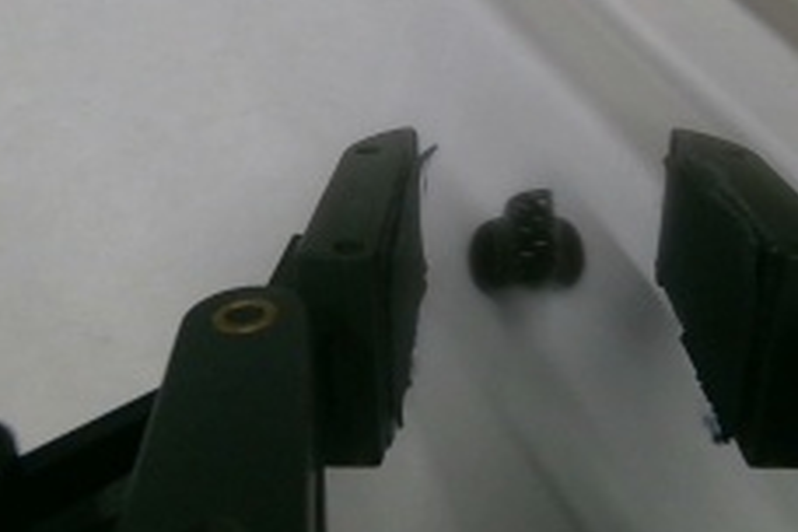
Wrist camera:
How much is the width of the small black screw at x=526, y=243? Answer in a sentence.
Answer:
It measures about 17 millimeters.
